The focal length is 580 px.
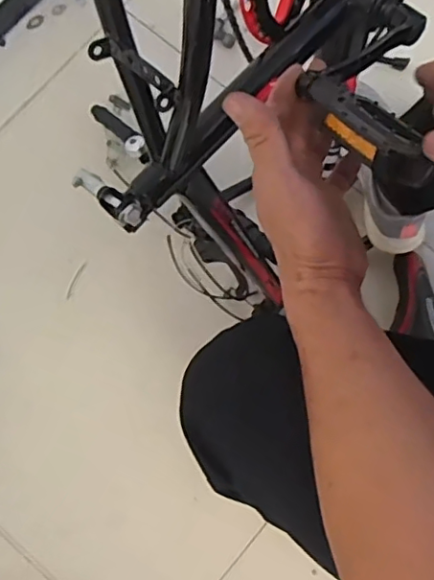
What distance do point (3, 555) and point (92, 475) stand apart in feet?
0.543

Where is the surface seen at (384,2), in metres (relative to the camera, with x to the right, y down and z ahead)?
(0.150, -0.251, 0.504)

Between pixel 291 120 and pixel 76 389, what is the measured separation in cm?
70.3

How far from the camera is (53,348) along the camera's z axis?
3.301ft

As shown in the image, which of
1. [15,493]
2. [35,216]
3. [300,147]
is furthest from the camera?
[35,216]

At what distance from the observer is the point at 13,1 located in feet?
3.639

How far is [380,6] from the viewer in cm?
50.5

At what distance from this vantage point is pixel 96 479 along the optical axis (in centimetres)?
97.3

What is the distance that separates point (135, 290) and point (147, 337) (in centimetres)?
8.3

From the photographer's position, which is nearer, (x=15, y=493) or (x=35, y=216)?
(x=15, y=493)

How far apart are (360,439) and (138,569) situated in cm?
76.1

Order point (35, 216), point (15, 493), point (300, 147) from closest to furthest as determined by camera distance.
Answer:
point (300, 147)
point (15, 493)
point (35, 216)

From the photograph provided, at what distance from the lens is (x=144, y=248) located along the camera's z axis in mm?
1013

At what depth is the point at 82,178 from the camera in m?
0.517

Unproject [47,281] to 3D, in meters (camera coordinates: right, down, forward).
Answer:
(-0.271, -0.010, 1.025)

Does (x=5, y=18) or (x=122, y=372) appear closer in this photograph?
(x=122, y=372)

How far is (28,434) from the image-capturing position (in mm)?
981

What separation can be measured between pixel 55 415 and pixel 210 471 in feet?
2.026

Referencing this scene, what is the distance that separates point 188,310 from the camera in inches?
39.57

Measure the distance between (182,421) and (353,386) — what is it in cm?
15.3

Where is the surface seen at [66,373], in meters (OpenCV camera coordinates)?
(-0.238, 0.141, 1.000)

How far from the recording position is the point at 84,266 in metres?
1.023
